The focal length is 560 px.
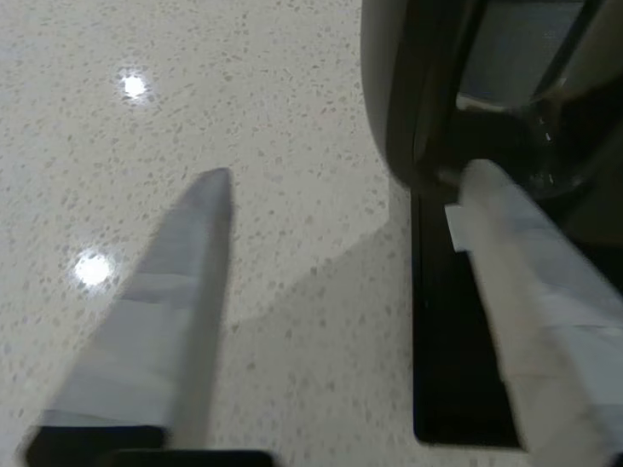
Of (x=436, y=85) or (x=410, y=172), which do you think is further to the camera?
(x=410, y=172)

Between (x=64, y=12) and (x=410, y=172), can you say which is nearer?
(x=410, y=172)

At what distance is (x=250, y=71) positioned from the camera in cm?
30.9

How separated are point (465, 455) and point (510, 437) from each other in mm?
19

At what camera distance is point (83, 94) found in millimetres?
311

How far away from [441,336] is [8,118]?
26.1 centimetres

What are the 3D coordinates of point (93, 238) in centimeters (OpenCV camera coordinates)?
(-10.9, 0.2, 27.4)

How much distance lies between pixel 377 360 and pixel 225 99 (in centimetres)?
16.1

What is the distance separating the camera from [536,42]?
0.949 ft

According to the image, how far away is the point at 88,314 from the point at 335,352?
116mm

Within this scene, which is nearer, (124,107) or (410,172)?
(410,172)

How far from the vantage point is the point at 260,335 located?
250 mm

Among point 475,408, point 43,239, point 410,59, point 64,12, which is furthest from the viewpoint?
point 64,12

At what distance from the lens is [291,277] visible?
26.0 centimetres

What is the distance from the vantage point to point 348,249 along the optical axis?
10.38 inches

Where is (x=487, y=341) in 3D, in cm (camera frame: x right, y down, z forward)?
(7.4, 4.6, 23.8)

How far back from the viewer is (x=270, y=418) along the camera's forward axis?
0.773ft

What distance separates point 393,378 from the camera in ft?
0.786

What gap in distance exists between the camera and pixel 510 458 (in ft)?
0.738

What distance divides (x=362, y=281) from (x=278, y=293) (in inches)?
1.54

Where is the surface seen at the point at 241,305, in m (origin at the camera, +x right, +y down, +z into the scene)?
(-0.032, 0.033, 0.256)

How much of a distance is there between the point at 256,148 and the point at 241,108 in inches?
1.07

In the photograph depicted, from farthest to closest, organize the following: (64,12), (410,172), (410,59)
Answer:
1. (64,12)
2. (410,172)
3. (410,59)
